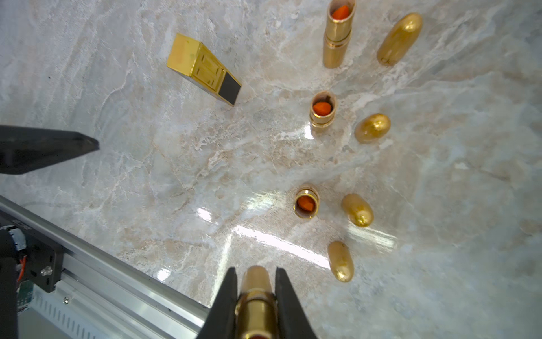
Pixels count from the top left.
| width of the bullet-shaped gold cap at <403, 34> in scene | 1.8 centimetres |
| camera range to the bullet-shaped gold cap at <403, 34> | 13.0 centimetres |
